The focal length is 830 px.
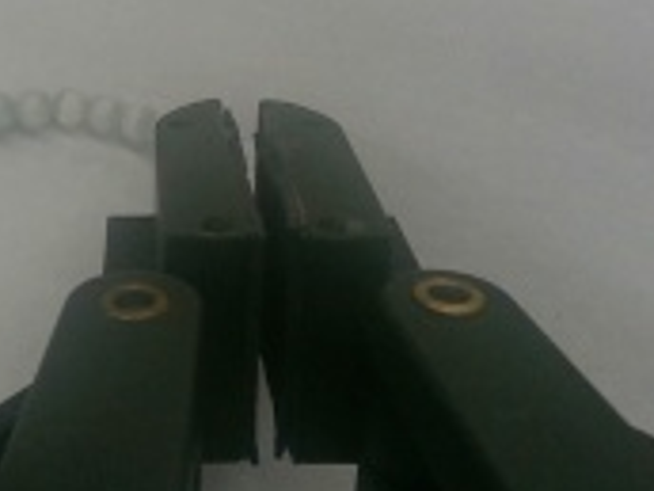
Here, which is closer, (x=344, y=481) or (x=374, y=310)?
(x=374, y=310)

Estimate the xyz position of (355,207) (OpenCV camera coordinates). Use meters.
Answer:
(0.003, -0.004, 0.085)

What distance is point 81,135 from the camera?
130 millimetres

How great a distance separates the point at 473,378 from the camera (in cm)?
6.7

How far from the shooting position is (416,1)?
0.15 m

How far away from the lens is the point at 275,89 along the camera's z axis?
0.454ft

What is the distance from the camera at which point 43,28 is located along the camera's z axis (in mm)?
138

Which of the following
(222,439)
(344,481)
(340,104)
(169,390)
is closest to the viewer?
(169,390)

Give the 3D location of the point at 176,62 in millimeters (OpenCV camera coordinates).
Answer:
(-26, -31, 138)

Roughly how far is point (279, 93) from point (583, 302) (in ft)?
0.19

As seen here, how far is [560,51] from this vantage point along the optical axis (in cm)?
14.9

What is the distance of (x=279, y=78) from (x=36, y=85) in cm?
4.1

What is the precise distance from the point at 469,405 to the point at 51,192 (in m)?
0.08

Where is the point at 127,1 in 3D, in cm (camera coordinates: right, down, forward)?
(-3.6, -4.4, 14.2)

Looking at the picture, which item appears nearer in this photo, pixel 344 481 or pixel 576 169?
pixel 344 481

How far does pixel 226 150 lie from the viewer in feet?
0.31

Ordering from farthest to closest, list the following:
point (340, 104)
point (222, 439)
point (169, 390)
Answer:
1. point (340, 104)
2. point (222, 439)
3. point (169, 390)

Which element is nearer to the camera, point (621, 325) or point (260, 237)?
point (260, 237)

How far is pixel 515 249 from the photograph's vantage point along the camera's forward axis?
0.435 ft

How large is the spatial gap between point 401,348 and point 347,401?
0.02 meters

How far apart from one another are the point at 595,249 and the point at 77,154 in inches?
3.20

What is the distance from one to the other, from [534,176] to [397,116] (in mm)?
23

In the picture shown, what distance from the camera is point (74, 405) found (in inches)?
2.37
